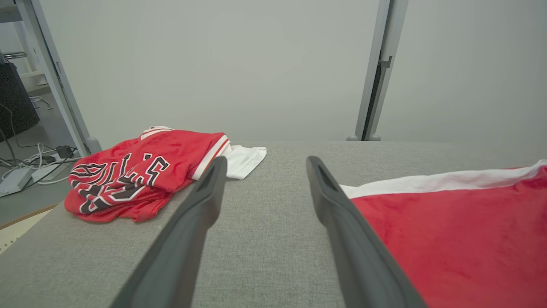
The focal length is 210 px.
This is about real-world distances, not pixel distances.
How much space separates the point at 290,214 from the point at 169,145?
21.5 cm

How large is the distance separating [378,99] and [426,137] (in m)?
0.241

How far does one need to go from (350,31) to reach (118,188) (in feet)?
2.167

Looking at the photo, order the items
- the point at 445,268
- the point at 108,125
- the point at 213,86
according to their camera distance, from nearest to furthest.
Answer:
the point at 445,268 → the point at 213,86 → the point at 108,125

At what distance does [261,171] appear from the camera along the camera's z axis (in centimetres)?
33.3

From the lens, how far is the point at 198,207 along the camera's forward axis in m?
0.074

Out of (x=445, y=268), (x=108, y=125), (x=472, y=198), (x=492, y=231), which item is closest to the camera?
(x=445, y=268)

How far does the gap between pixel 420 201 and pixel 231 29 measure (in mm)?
617

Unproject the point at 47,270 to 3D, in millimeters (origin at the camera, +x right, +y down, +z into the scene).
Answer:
(-228, 124, 197)

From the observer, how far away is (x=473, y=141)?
0.740 meters

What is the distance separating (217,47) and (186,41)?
9.4 cm

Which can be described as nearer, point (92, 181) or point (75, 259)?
point (75, 259)

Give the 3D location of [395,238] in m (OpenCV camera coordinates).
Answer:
(0.120, 0.088, 0.201)

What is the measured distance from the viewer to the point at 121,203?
0.813ft

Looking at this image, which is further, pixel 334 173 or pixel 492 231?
pixel 334 173

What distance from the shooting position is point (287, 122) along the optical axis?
73.1cm

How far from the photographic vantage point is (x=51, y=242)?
229 mm

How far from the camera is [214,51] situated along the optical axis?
0.629 metres

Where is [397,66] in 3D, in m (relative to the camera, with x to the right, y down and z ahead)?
(0.389, -0.254, 0.639)

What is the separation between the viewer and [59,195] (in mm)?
908

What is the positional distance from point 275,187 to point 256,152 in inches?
3.64

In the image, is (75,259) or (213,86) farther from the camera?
(213,86)

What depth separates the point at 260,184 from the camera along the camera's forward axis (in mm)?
303
